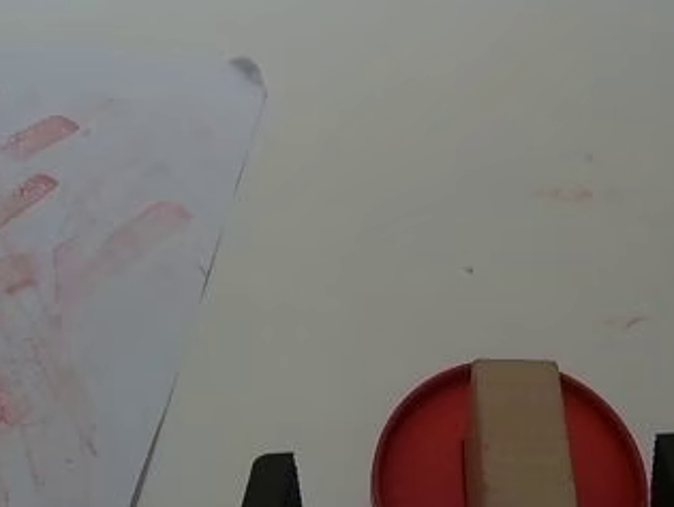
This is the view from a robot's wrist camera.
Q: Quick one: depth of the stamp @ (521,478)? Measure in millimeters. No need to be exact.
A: about 171mm
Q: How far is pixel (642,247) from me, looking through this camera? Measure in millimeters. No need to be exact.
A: about 248mm
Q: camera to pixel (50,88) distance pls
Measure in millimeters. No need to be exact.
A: about 299mm
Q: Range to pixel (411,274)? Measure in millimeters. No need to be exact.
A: about 246mm
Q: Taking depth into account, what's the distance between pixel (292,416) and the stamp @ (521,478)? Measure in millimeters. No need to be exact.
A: about 70mm
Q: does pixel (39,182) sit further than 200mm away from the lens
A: yes
